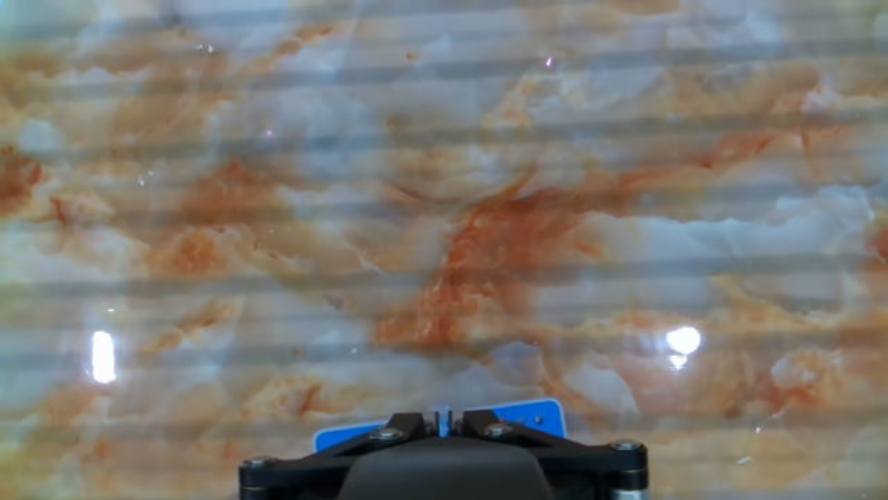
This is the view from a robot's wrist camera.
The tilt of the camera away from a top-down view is 10°.
